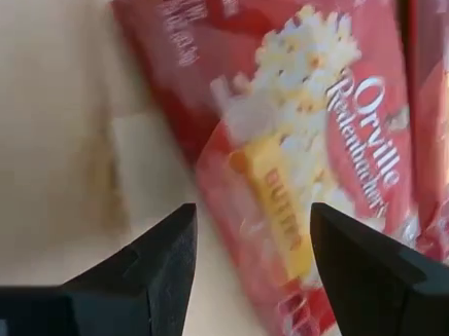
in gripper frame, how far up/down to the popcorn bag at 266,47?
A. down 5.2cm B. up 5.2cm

B

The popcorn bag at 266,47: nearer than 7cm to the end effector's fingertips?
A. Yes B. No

A

